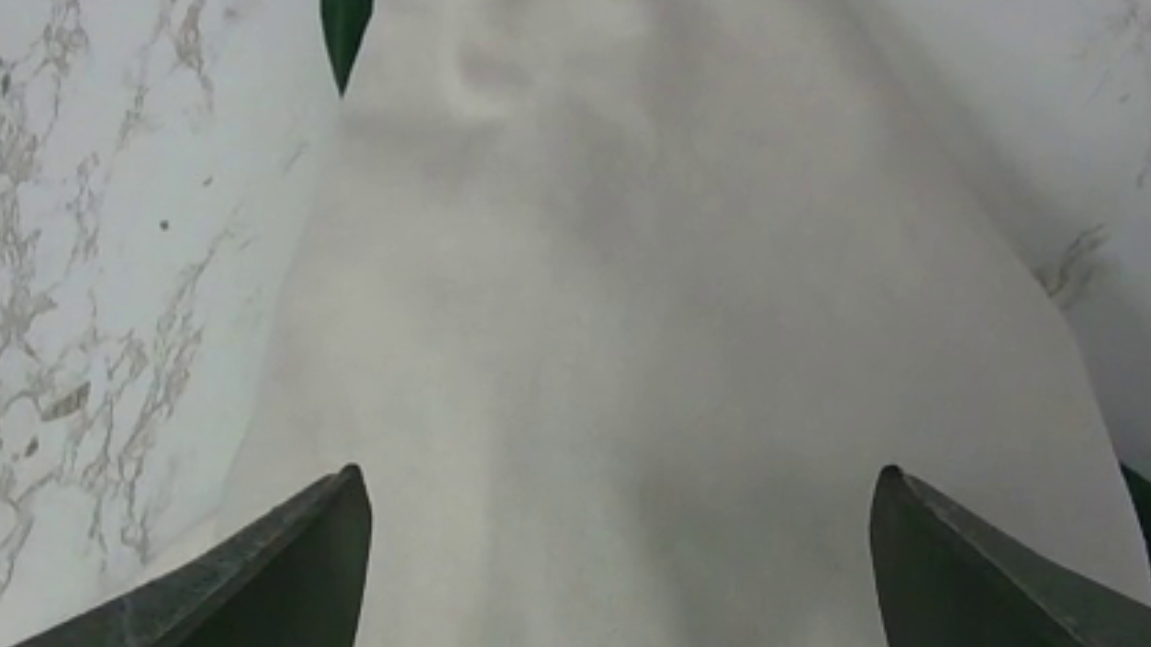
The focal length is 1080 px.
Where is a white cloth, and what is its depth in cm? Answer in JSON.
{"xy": [651, 273], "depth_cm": 20.2}
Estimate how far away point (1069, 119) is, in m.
0.23
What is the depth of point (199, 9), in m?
0.38
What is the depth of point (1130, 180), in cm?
21.9
